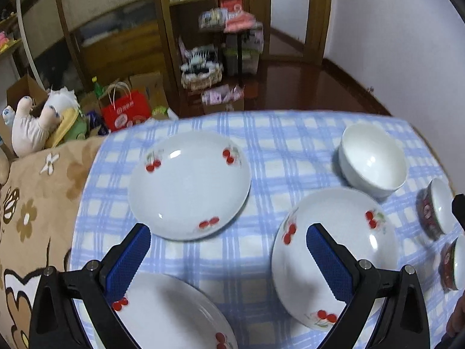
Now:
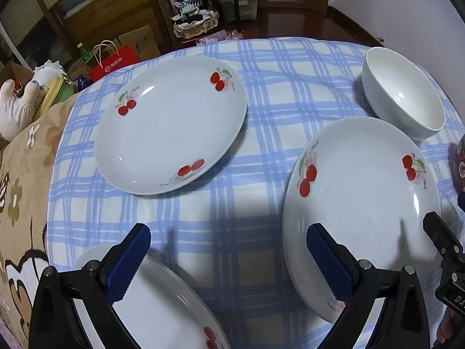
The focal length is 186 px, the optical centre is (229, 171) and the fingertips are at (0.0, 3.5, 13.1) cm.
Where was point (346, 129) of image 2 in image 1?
[320, 197]
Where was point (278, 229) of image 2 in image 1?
[269, 266]
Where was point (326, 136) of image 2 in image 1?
[305, 202]
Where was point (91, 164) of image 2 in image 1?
[122, 208]
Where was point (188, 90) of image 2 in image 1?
[205, 160]
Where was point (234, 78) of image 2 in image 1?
[241, 156]
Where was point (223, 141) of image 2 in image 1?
[232, 206]
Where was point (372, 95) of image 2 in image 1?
[344, 167]
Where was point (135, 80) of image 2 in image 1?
[160, 144]
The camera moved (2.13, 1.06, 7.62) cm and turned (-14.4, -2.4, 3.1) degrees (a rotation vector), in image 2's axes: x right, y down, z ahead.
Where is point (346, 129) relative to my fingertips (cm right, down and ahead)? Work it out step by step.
Match in image 1: (320, 197)
Lens distortion: too large to triangulate
Depth by eye ≈ 14.2 cm
Right of the camera ≈ 10.7 cm
Down from the camera ≈ -3.8 cm
Offset = (right, down, depth) - fingertips = (10.7, -3.8, 14.2) - (0.0, 3.5, 13.1) = (10.7, -7.3, 1.1) cm
Would closing now pinch that exact spot? no
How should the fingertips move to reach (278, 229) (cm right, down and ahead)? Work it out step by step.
Match in image 1: (269, 266)
Lens distortion: too large to triangulate
Depth by eye ≈ 14.3 cm
Right of the camera ≈ 4.0 cm
Down from the camera ≈ 4.7 cm
Offset = (right, down, depth) - fingertips = (4.0, 4.7, 14.3) - (0.0, 3.5, 13.1) = (4.0, 1.2, 1.2) cm
Would closing now pinch that exact spot? maybe
